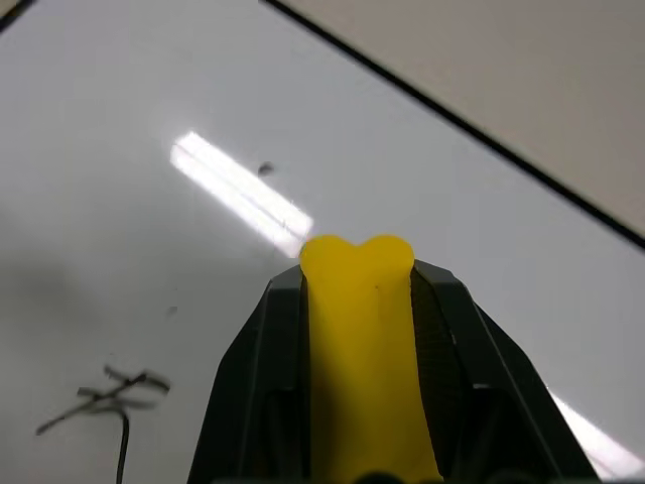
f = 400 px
| pixel column 78, row 444 depth from viewpoint (millimetres) | 123 |
| straight-line distance pixel column 78, row 444 to pixel column 325, row 291 (millimetres) | 97 |
| range to pixel column 236, row 164 (millimetres) | 144 |
